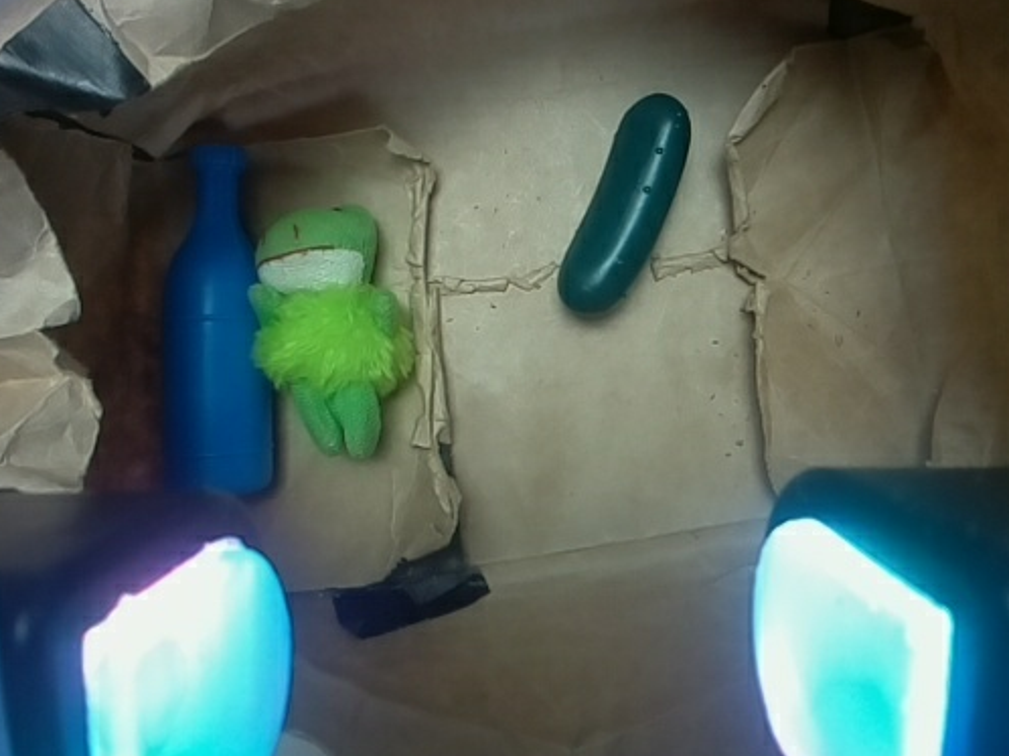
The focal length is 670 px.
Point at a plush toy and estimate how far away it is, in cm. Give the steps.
Position in the image: (333, 343)
Endpoints: (324, 210), (340, 453)
Apparent size = √((340 − 324)² + (453 − 210)²) = 244 px
Actual size ≈ 7.2 cm
Distance = focal length × actual size ÷ apparent size = 670 × 7.2 ÷ 244 = 19.8 cm
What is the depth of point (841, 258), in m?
0.212
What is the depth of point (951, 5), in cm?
14.6
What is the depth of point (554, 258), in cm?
22.0
